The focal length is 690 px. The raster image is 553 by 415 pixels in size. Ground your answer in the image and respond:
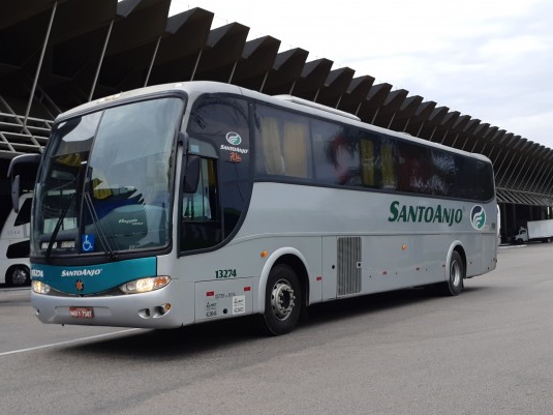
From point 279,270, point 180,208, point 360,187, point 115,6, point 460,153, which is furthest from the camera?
point 115,6

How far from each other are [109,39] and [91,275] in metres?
23.7

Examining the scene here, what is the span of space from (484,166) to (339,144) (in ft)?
25.5

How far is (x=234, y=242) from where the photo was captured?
8646 millimetres

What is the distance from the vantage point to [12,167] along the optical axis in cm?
960

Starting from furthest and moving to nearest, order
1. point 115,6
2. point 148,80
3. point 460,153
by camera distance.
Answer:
1. point 148,80
2. point 115,6
3. point 460,153

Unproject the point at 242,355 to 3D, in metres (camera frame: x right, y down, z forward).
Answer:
(-0.40, 1.73, 8.06)

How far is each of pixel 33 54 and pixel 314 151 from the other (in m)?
21.5

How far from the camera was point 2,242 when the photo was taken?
25.2 metres

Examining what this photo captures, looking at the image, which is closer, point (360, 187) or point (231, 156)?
point (231, 156)

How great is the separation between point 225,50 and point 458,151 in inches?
787

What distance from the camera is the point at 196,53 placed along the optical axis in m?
33.1

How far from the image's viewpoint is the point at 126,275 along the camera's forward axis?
7.69 metres

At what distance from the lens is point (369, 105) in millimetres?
47788

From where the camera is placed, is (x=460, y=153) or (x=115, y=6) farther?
(x=115, y=6)

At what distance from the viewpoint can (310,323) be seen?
36.0 ft

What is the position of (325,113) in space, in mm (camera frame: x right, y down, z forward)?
(790, -1532, 11225)

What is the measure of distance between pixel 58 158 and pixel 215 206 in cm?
213

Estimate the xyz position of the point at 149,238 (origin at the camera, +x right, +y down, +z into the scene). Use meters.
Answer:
(-1.43, 0.35, 7.71)

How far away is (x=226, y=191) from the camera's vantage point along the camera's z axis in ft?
28.2

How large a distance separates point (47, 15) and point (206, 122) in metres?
21.3

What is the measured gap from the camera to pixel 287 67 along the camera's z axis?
3843 cm

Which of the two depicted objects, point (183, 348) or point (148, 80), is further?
point (148, 80)
